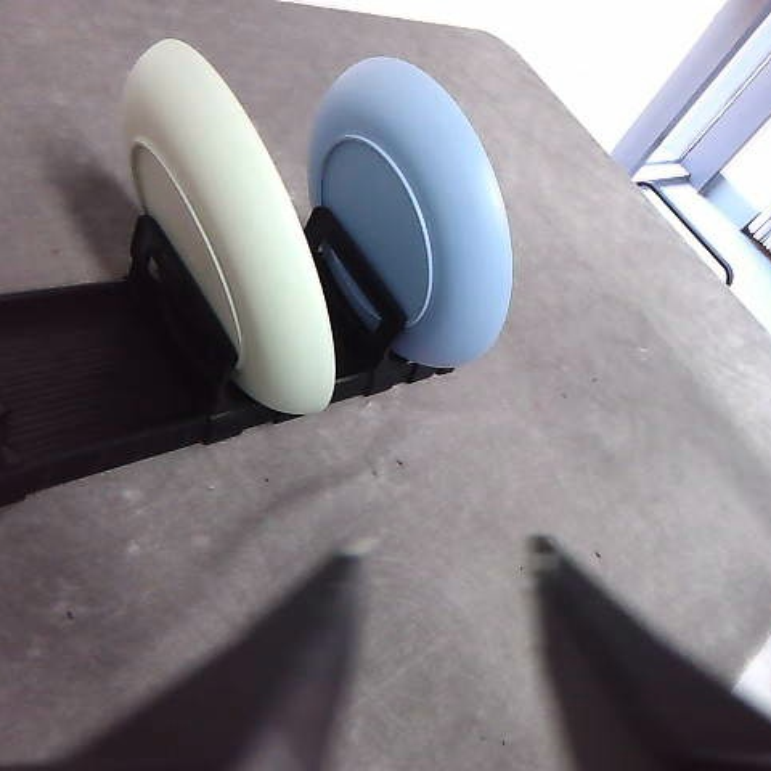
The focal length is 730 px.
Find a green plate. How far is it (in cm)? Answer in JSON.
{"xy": [235, 225], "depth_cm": 29.9}
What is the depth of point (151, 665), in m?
0.343
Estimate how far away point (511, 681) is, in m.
0.432
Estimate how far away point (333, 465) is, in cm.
46.4
